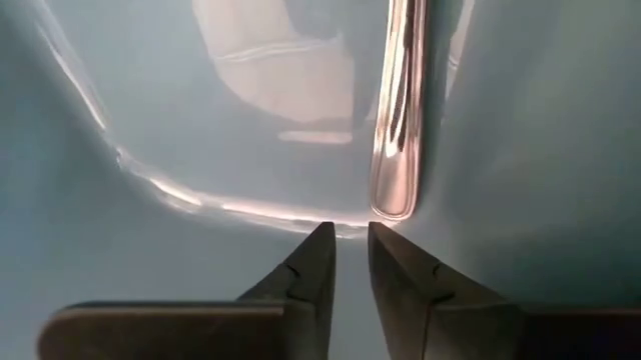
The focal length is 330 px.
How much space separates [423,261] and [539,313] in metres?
0.04

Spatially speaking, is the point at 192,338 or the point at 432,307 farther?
the point at 432,307

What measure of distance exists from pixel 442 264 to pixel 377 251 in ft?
0.07

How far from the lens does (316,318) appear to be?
0.192 feet

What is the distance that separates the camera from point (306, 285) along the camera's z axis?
6.4cm

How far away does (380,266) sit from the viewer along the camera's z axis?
8.9 cm

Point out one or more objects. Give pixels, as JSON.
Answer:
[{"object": "silvery cutlery handle", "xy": [398, 119]}]

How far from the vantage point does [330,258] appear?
3.08 inches

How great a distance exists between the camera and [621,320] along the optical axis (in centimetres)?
3.5

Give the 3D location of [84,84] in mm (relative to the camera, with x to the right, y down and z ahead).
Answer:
(-121, -50, 163)

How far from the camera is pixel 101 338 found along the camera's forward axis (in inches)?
1.43

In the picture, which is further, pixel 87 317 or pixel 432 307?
pixel 432 307

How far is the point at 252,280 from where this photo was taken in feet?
0.51

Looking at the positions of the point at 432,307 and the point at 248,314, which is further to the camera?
the point at 432,307

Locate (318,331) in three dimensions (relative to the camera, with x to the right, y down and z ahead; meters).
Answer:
(-0.001, 0.029, 0.062)

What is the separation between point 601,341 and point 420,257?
42mm

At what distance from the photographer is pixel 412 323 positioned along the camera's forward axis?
0.222 feet

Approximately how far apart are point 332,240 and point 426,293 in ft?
0.11
